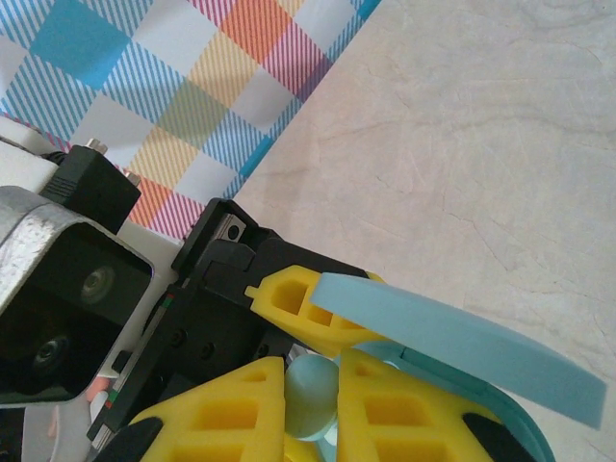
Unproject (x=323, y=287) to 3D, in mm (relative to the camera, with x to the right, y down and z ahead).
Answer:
(5, 12, 84)

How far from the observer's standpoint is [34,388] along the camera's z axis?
8.5cm

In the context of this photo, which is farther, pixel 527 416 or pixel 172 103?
pixel 172 103

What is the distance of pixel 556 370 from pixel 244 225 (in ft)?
0.39

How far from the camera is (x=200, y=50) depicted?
56.3 cm

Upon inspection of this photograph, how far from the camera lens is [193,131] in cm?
62.6

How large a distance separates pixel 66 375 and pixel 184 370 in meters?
0.04

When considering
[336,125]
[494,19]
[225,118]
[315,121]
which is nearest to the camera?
[494,19]

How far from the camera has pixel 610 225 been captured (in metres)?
0.30

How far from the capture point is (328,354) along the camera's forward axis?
12.6 centimetres

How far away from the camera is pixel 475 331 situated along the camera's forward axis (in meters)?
0.06

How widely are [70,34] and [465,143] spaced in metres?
0.51

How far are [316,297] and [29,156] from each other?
8.1 cm

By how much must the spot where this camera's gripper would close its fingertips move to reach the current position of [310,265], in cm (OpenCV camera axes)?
(0.1, -2.4, 2.9)

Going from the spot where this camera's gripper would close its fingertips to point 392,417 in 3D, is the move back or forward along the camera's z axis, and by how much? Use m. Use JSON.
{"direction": "back", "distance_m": 0.021}

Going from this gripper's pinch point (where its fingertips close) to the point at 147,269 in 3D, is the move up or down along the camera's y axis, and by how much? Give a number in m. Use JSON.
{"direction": "up", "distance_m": 0.025}

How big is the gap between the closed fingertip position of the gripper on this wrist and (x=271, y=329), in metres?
0.07

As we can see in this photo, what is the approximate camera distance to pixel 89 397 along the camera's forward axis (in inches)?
28.17

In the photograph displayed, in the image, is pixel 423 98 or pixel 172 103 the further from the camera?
pixel 172 103

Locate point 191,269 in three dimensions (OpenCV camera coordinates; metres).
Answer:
(-0.043, 0.014, 0.146)

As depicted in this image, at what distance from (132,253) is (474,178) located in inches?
14.62

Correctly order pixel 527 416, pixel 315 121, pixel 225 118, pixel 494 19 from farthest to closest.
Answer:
pixel 225 118
pixel 315 121
pixel 494 19
pixel 527 416

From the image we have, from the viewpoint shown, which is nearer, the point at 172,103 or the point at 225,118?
the point at 172,103

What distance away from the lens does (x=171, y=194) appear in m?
0.67

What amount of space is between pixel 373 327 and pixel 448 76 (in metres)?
0.47

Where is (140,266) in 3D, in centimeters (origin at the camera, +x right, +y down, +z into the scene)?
(-4.4, 0.9, 10.2)

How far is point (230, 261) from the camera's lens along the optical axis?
0.425ft
